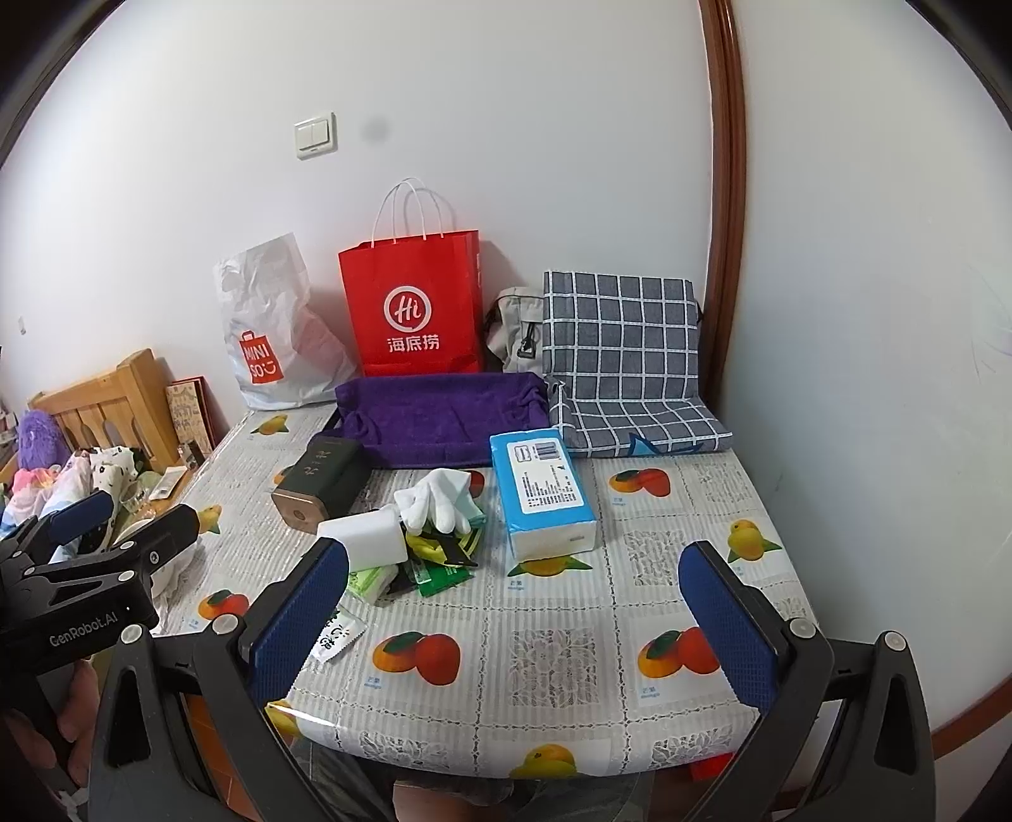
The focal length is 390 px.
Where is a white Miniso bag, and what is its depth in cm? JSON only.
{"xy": [290, 361], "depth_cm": 59.0}
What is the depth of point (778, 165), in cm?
43.5
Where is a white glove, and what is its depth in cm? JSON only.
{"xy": [434, 497], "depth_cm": 39.3}
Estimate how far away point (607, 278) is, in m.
0.600
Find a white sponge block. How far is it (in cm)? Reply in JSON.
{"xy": [370, 537], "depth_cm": 33.3}
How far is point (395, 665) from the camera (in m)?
0.300
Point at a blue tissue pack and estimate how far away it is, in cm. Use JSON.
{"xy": [546, 509], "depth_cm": 38.7}
